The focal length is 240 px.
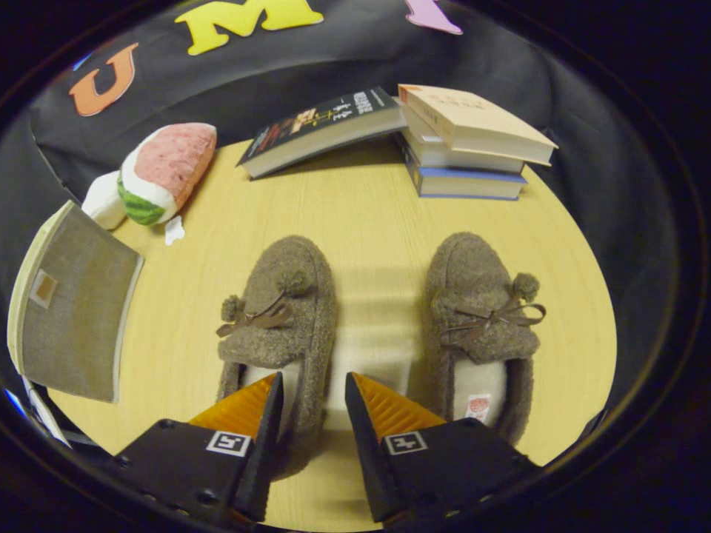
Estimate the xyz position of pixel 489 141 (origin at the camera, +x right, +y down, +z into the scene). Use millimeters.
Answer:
(166, -167, 209)

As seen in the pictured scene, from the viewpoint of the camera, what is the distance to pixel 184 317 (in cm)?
21.3

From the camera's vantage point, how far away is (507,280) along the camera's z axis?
154mm

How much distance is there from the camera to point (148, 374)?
0.553 feet

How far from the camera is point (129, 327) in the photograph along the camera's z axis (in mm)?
202

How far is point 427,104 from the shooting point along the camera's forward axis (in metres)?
0.24

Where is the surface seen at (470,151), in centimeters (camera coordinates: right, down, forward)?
(14.3, -15.5, 22.8)

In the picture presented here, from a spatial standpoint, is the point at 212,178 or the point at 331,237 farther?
the point at 212,178

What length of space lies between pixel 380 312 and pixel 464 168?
238mm

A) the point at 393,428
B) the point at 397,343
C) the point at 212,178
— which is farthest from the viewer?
the point at 212,178

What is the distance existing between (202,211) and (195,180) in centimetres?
7.5

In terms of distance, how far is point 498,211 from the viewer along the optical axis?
28.2 cm

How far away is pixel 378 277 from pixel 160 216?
317 millimetres

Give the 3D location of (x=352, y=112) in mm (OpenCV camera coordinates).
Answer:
(6, -249, 268)

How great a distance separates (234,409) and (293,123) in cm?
43.4

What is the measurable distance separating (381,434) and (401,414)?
0.062ft

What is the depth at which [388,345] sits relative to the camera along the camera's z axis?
193 millimetres

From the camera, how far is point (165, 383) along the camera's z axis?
0.17m

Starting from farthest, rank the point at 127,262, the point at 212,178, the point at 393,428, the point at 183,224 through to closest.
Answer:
the point at 212,178, the point at 183,224, the point at 127,262, the point at 393,428

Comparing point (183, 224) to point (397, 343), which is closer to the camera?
point (397, 343)

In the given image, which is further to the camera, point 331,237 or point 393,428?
point 331,237

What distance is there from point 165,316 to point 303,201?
0.25 metres

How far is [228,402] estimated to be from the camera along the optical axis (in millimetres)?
88
